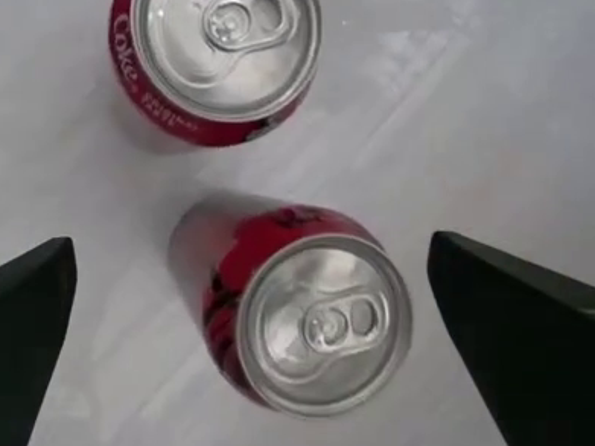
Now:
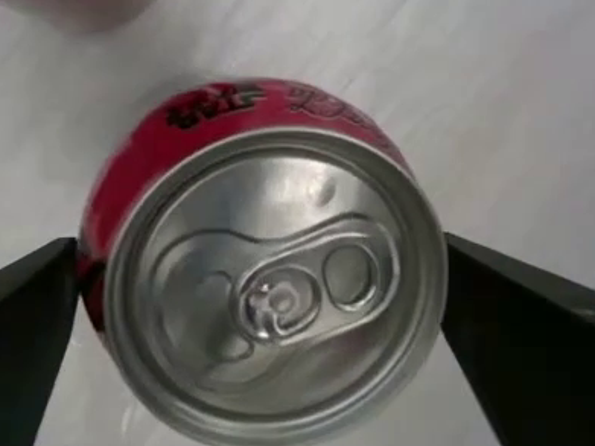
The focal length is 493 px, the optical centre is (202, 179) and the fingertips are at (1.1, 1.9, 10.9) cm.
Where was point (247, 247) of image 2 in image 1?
[313, 294]
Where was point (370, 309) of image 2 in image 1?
[373, 340]
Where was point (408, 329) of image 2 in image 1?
[391, 355]
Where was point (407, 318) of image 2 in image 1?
[391, 349]
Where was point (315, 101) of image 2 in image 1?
[347, 220]
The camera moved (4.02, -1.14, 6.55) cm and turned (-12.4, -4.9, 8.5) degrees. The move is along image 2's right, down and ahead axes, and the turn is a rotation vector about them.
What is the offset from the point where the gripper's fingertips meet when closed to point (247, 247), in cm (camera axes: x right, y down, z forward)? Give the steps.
In image 1: (313, 294)
Lens distortion: small
Corrected for the turn = (313, 294) rotated by (12.4, 4.9, -8.5) degrees = (363, 166)
Disparity in x = 363 - 247 = 116 px
Pixels from centre = 363 - 202 = 161 px
Depth = (focal length * move right - pixels from centre * move ahead) / disparity = (493 * 4.02 - 161 * 6.55) / 116 = (1981.86 - 1054.55) / 116 = 927.31 / 116 = 8.0 cm
Right of the camera = (x - centre x) * depth / focal length = (247 - 202) * 8.0 / 493 = 0.7 cm
Down from the camera = (y - centre y) * depth / focal length = (247 - 179) * 8.0 / 493 = 1.1 cm
Offset = (right, down, depth) - fingertips = (0.7, 1.1, 8.0) - (1.1, 1.9, 10.9) = (-0.4, -0.8, -2.9) cm
Would the fingertips close on that exact spot? maybe
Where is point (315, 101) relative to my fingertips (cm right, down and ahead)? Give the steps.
In image 1: (347, 220)
Lens distortion: small
Corrected for the turn = (347, 220) rotated by (12.4, 4.9, -8.5) degrees = (392, 87)
Disparity in x = 392 - 315 = 77 px
Pixels from centre = 392 - 202 = 190 px
Depth = (focal length * move right - pixels from centre * move ahead) / disparity = (493 * 4.02 - 190 * 6.55) / 77 = (1981.86 - 1244.5) / 77 = 737.36 / 77 = 9.6 cm
Right of the camera = (x - centre x) * depth / focal length = (315 - 202) * 9.6 / 493 = 2.2 cm
Down from the camera = (y - centre y) * depth / focal length = (101 - 179) * 9.6 / 493 = -1.5 cm
Offset = (right, down, depth) - fingertips = (2.2, -1.5, 9.6) - (1.1, 1.9, 10.9) = (1.1, -3.4, -1.3) cm
Would the fingertips close on that exact spot? no
